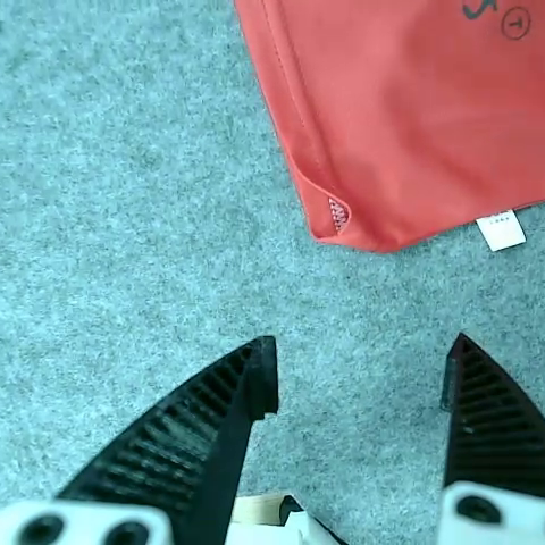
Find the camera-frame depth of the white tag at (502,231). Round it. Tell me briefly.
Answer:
About 9in.
